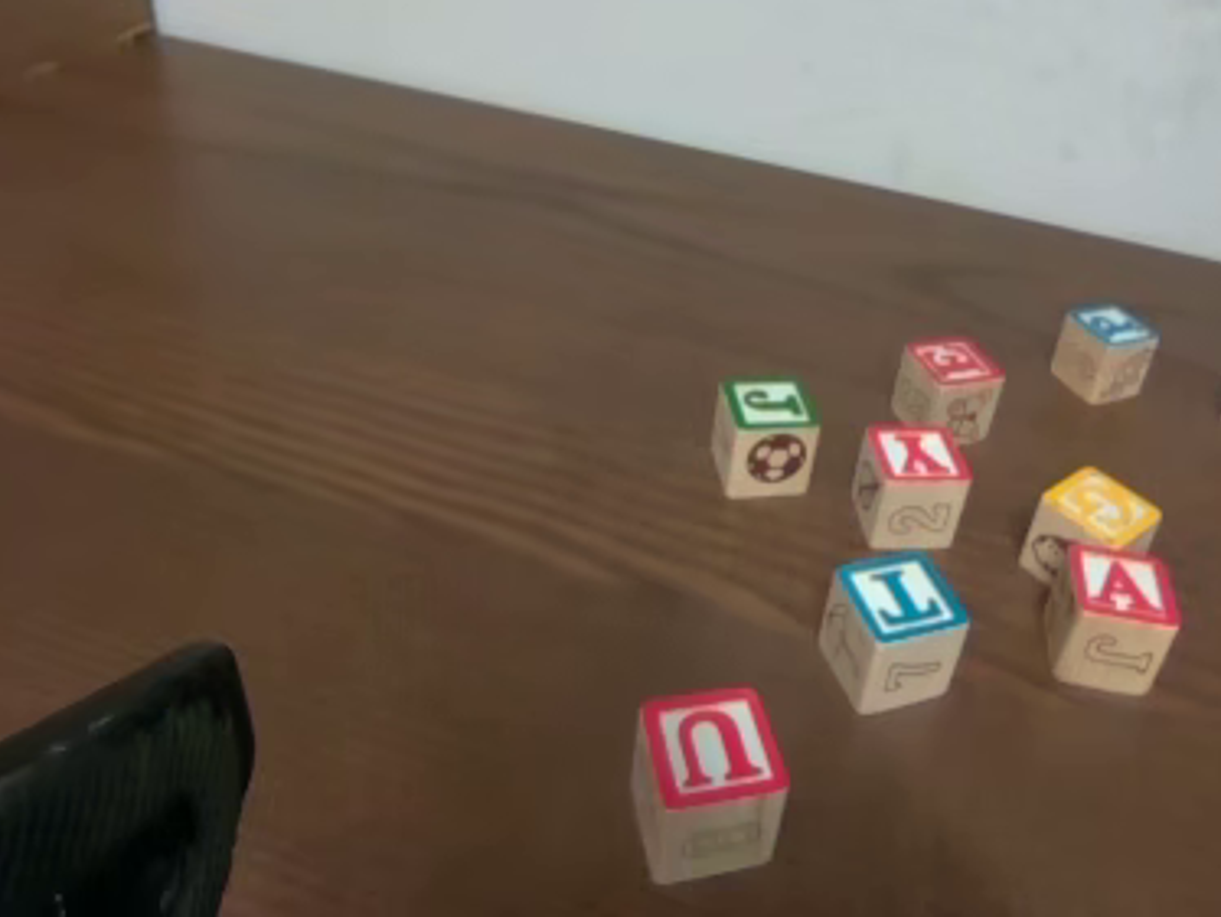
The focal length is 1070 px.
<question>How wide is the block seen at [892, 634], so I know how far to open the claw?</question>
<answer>4 centimeters</answer>
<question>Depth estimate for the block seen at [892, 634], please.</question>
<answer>29 centimeters</answer>
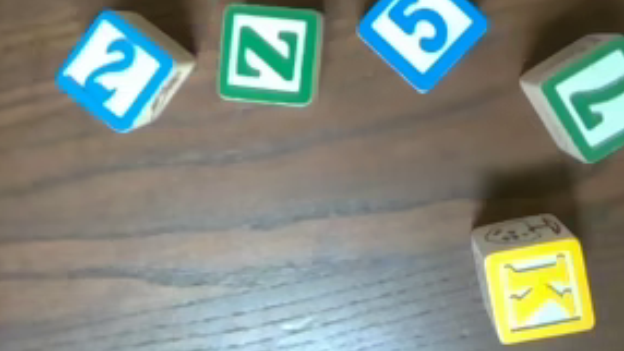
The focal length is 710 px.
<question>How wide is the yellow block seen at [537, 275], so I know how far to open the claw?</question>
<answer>3 centimeters</answer>
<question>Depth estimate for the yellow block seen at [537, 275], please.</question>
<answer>22 centimeters</answer>
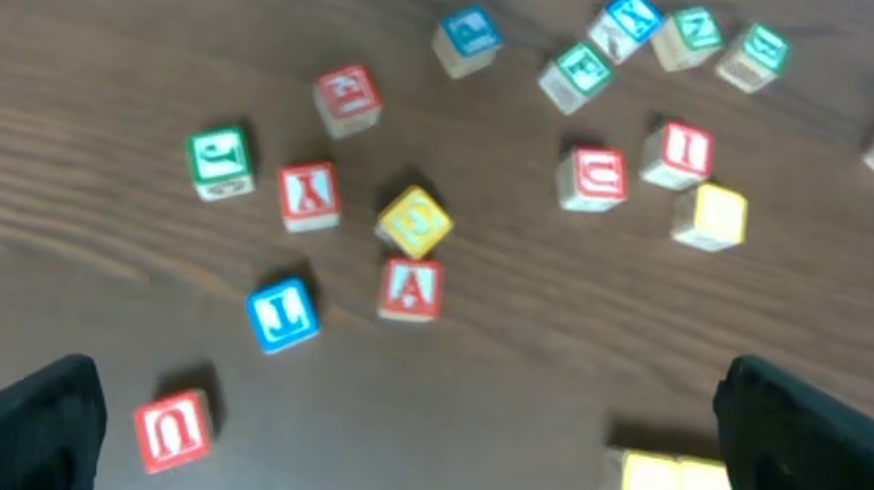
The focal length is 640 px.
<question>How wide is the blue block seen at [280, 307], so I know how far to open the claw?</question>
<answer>3 centimeters</answer>
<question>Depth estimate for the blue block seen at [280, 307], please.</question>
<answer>33 centimeters</answer>
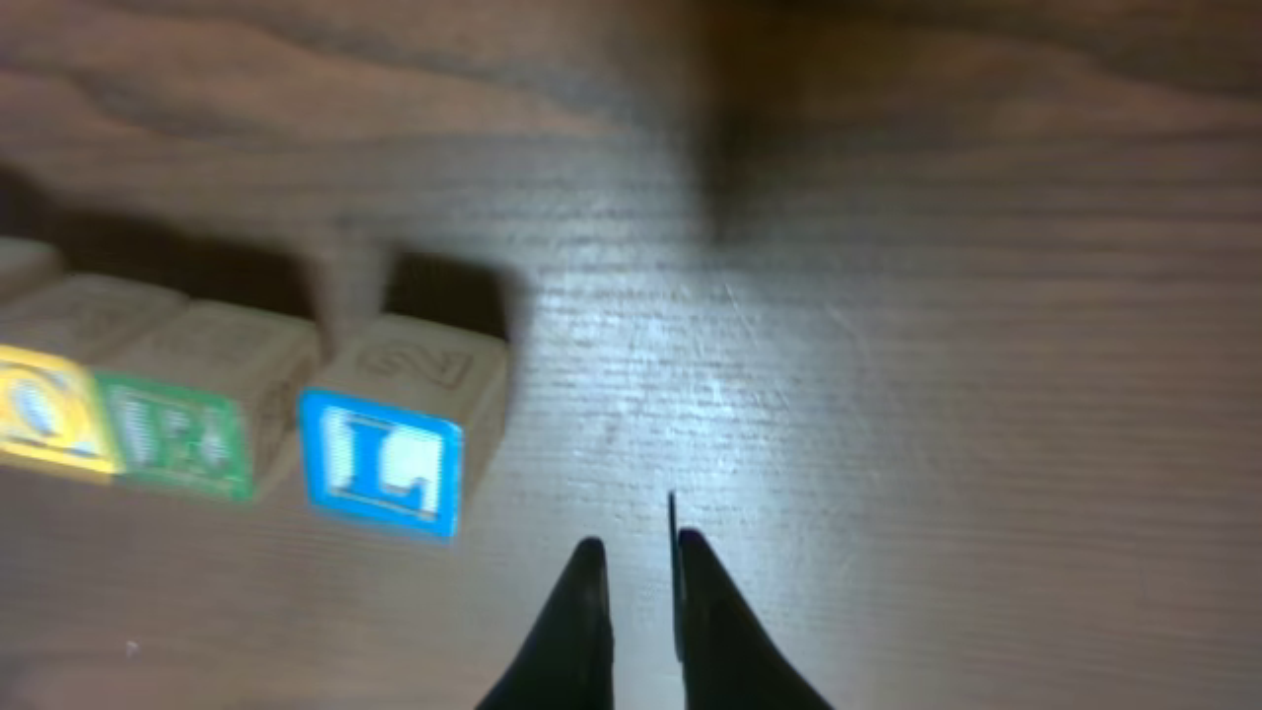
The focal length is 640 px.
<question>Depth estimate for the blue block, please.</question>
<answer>12 centimeters</answer>
